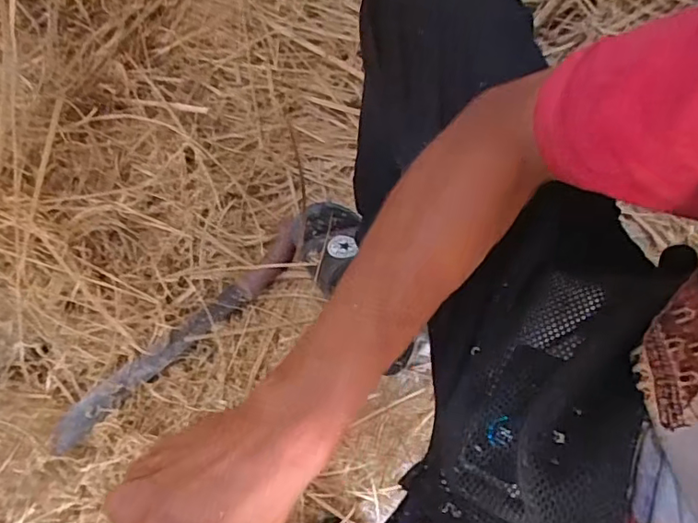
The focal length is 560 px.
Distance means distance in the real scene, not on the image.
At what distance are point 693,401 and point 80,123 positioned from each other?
2.416 feet

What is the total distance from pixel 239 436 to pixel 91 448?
492 mm

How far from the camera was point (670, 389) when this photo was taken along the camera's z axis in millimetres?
307

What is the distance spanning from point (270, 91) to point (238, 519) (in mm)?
678

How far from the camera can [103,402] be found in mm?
686

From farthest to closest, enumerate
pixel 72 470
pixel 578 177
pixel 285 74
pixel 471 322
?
pixel 285 74 → pixel 72 470 → pixel 471 322 → pixel 578 177

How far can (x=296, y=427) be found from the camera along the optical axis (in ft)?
0.914

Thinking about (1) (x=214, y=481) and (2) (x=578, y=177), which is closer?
(1) (x=214, y=481)

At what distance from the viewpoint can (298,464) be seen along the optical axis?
27.6 cm

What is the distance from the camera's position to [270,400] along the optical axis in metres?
0.283

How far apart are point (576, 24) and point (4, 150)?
2.895ft

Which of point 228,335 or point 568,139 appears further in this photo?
point 228,335

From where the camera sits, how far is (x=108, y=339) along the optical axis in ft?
2.315

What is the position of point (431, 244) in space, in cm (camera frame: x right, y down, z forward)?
(4.7, -1.0, 32.0)

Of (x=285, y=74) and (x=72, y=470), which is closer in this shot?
(x=72, y=470)

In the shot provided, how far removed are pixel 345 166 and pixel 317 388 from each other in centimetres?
59.6

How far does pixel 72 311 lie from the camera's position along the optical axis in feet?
2.273

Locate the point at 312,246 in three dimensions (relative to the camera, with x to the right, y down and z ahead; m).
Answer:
(-0.049, -0.021, 0.766)

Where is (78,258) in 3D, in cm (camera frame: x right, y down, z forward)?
(-34.0, -0.4, 70.9)

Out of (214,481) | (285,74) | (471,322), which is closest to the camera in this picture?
(214,481)

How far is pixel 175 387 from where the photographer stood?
71.2cm

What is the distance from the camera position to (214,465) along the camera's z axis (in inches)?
10.67

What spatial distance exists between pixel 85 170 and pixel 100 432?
0.330 m
